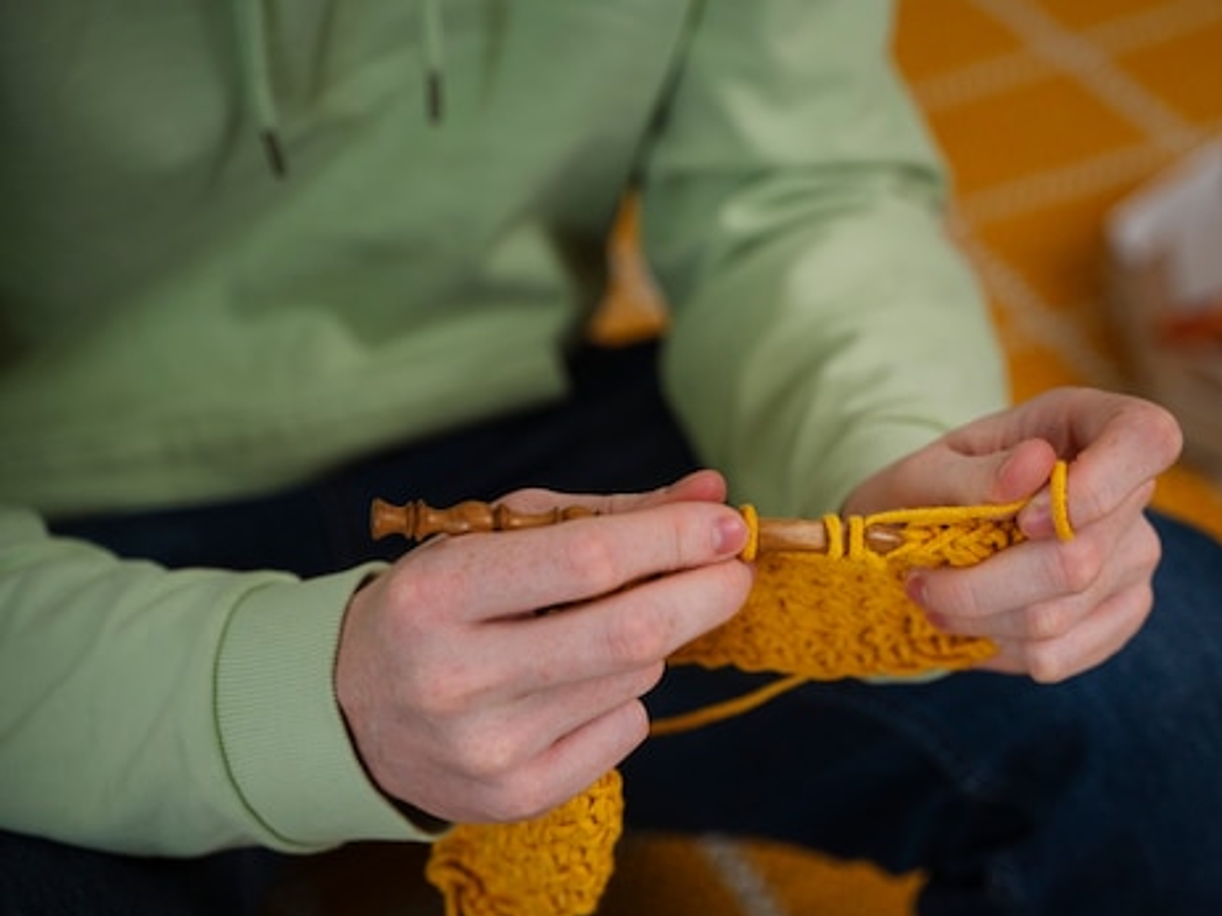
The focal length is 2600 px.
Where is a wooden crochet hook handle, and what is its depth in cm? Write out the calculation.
Location: (510, 518)
Edges: (373, 513), (901, 539)
Size in the image = √((901 − 373)² + (539 − 513)²) = 529 px
Physical size ≈ 11.2 cm
Distance from the camera = focal length × physical size / size in the image = 2600 × 11.2 / 529 = 55.0 cm
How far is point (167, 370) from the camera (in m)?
0.670
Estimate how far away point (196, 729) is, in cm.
59.1
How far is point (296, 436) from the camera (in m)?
0.682
